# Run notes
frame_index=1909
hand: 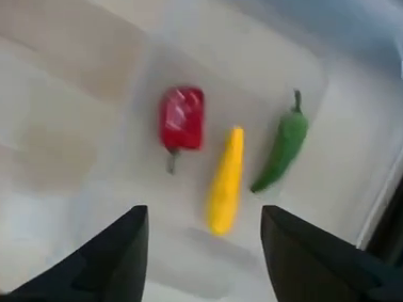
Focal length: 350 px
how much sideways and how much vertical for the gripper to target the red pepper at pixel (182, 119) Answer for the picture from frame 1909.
9 millimetres to the left and 13 millimetres up

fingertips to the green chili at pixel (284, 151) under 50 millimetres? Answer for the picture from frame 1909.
no

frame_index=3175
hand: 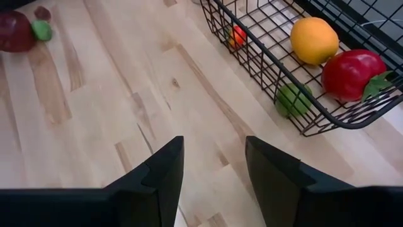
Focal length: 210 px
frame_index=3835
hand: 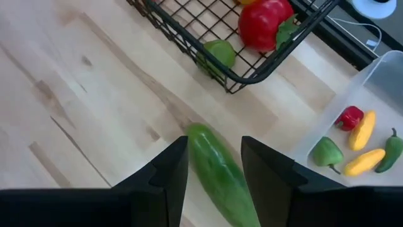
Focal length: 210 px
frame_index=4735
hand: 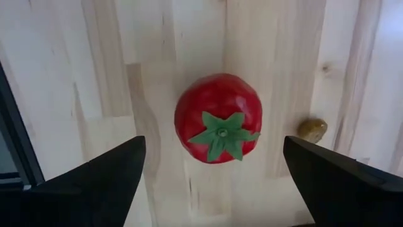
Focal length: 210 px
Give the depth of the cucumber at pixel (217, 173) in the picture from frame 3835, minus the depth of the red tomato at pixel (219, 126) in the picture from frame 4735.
89 millimetres

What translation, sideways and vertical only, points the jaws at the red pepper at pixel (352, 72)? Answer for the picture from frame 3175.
178 millimetres to the right and 14 millimetres up

